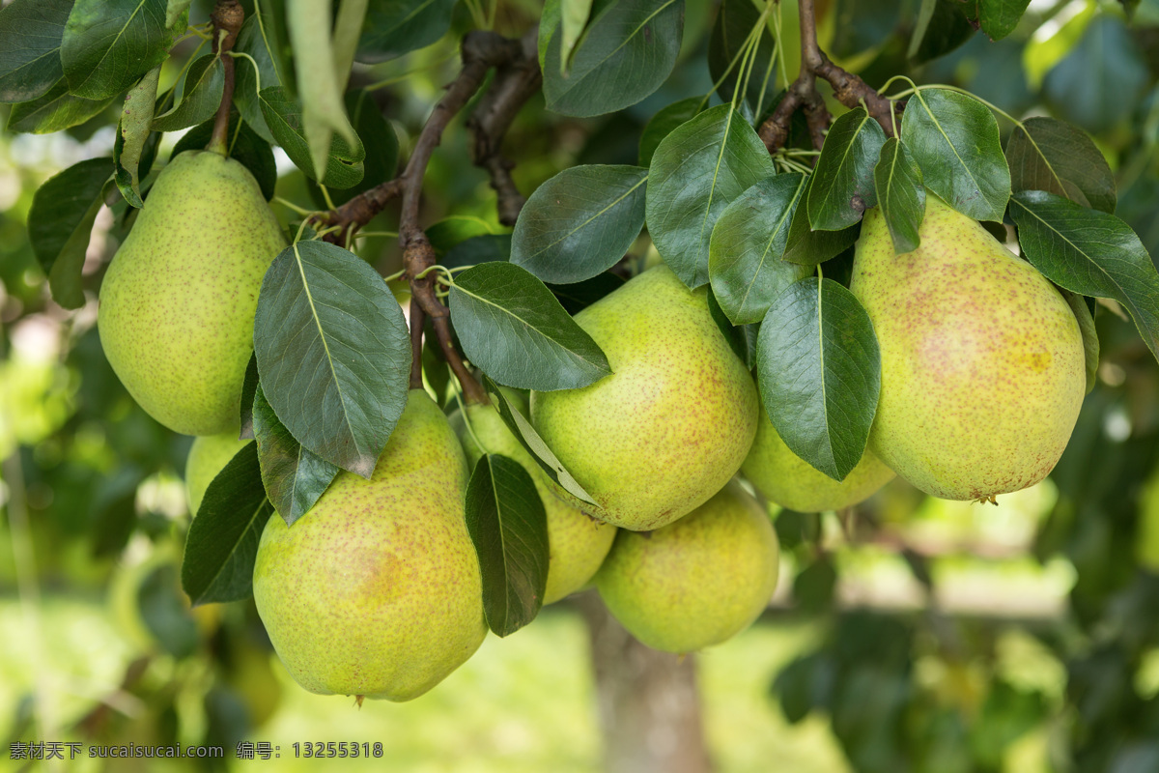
Are the camera and the pear at <379, 570> separated by more than 0.2 metres?
A: No
B: Yes
B
Tell me the distance from the viewpoint to the speckled pear at <968, 358>.
A: 0.785 metres
B: 0.375 metres
C: 0.179 metres
B
The green leaf at <332, 353> is how far from the camera?
A: 0.391 metres
B: 0.558 metres
C: 0.275 metres
A
How far back from the lens is the spot at pixel <533, 343>?
A: 0.736 metres
B: 0.400 metres
B
What distance is the spot at pixel <688, 233> from the camera at?
A: 0.409 metres
B: 0.166 metres
C: 0.261 metres
D: 0.106 metres
A
What depth does the camera see the spot at pixel <763, 294> at?
A: 0.395 metres
B: 0.190 metres
A
How far does the spot at pixel <507, 56> lie from the point of view of this shot?
A: 1.401 metres
B: 0.539 metres
C: 0.869 metres
D: 2.259 metres
B
Judging from the image, how far is the pear at <379, 570> from the green leaf at <332, 353>?
A: 0.069 metres
B: 0.029 metres
C: 0.107 metres
D: 0.044 metres
A
